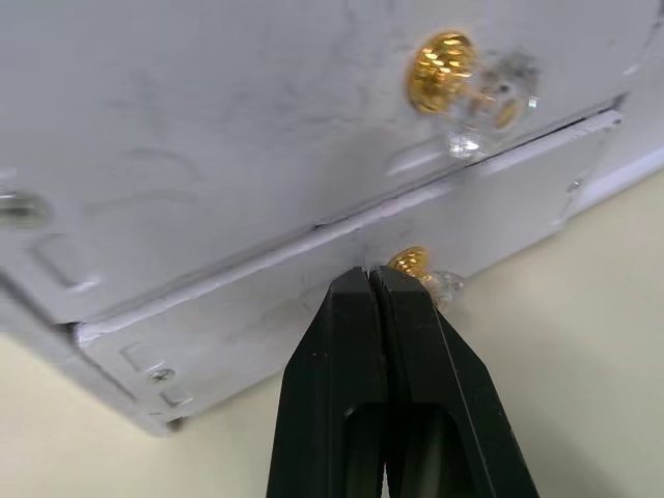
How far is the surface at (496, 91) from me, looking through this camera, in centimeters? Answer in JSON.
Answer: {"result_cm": 7.7}
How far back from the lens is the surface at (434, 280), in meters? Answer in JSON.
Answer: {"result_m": 0.116}
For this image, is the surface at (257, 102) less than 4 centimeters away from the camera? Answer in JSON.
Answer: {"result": false}
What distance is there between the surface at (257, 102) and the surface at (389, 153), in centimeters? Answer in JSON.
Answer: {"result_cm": 2.9}
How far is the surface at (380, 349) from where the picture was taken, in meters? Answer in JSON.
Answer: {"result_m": 0.064}
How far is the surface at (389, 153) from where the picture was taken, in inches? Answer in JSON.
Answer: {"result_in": 3.2}
